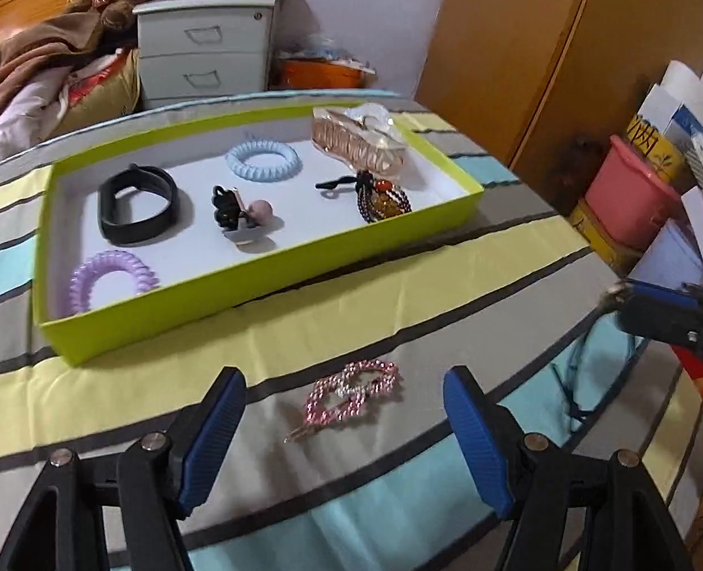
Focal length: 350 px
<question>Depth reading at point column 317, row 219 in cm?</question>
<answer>21.8</answer>
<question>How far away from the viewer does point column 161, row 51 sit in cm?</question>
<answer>69.1</answer>
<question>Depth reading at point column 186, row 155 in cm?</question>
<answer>23.1</answer>
